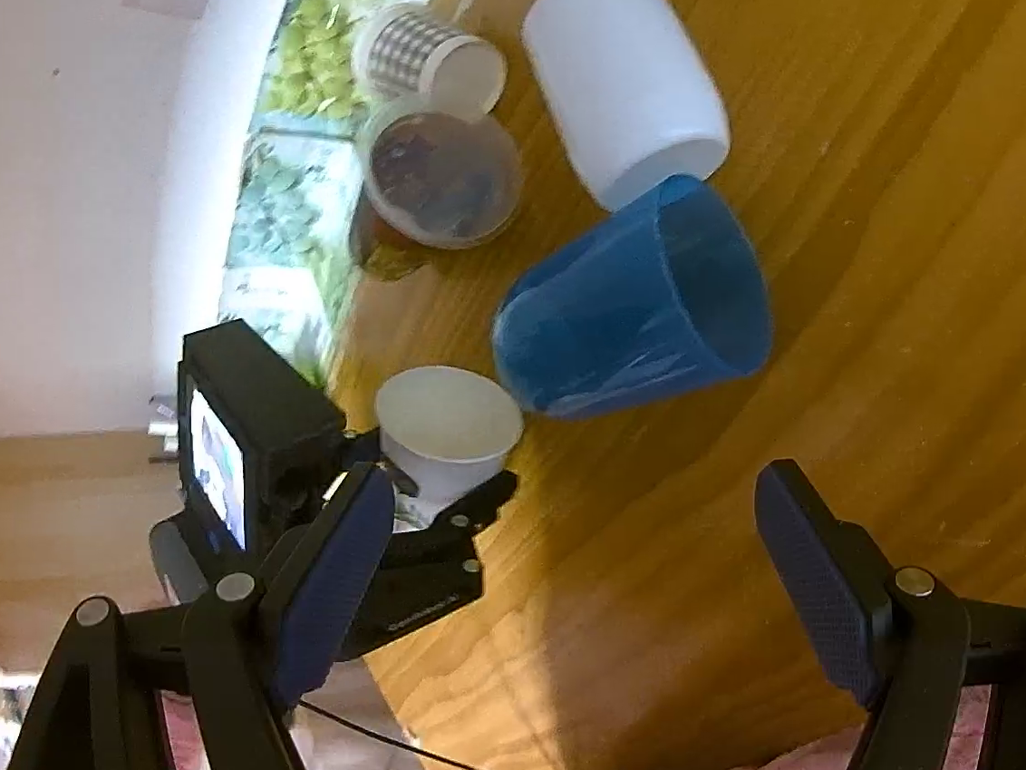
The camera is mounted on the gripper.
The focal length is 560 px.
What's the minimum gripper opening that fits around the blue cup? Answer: about 0.061 metres
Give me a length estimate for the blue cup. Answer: about 0.105 metres
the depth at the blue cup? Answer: about 0.161 metres
